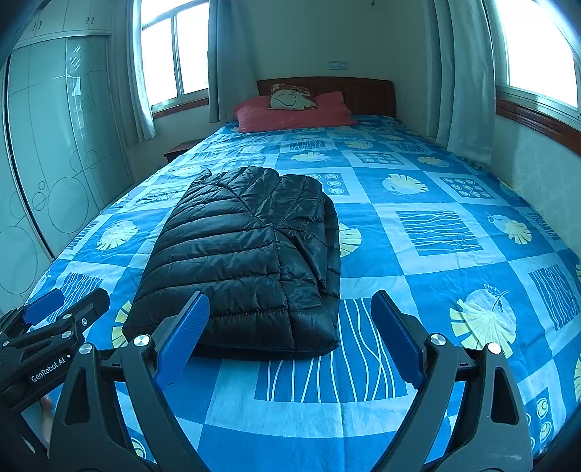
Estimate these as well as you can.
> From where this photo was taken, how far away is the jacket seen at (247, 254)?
~8.5 inches
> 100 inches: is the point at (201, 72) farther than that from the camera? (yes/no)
No
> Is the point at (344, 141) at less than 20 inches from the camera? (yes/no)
No
